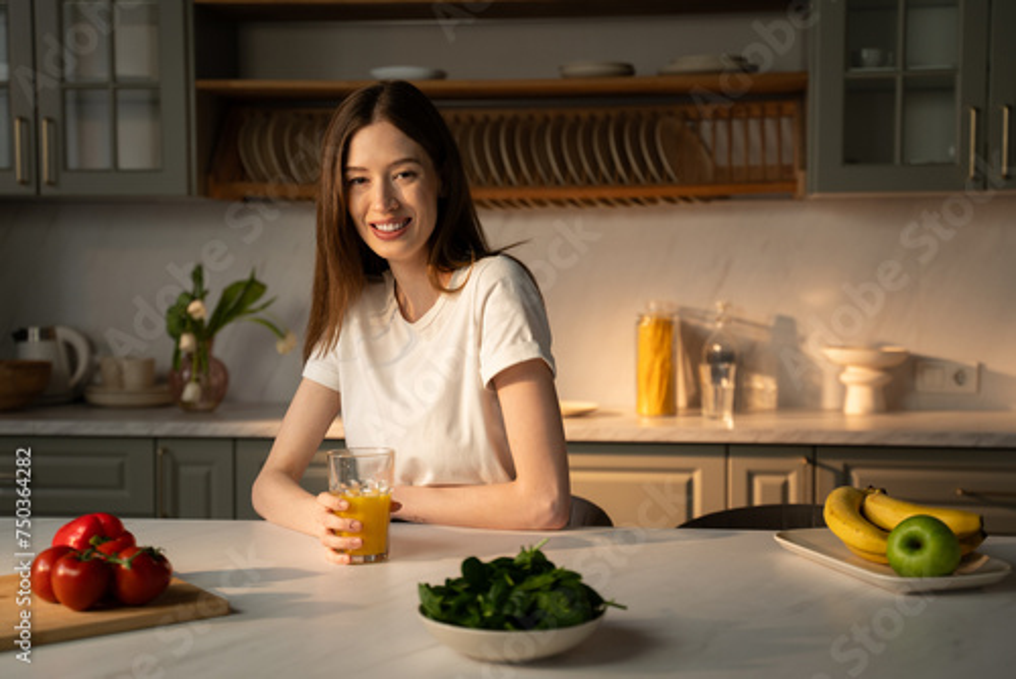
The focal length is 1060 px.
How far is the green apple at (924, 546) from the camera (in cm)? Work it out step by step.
Edges: (886, 546), (960, 546)
True size ≈ 8.3 cm
Size in pixels = 960 − 886 = 74 px
Depth = focal length × true size / size in pixels = 1060 × 8.3 / 74 = 118.9 cm
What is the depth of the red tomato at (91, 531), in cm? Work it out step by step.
Edges: (51, 544), (121, 521)
True size ≈ 8.8 cm
Size in pixels = √((121 − 51)² + (544 − 521)²) = 74 px
Depth = focal length × true size / size in pixels = 1060 × 8.8 / 74 = 126.1 cm
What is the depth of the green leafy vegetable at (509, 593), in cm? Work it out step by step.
Edges: (418, 585), (626, 608)
True size ≈ 19.5 cm
Size in pixels = √((626 − 418)² + (608 − 585)²) = 209 px
Depth = focal length × true size / size in pixels = 1060 × 19.5 / 209 = 98.9 cm
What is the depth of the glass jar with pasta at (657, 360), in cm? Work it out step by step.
Edges: (653, 303), (656, 417)
True size ≈ 32.0 cm
Size in pixels = √((656 − 653)² + (417 − 303)²) = 114 px
Depth = focal length × true size / size in pixels = 1060 × 32.0 / 114 = 297.5 cm
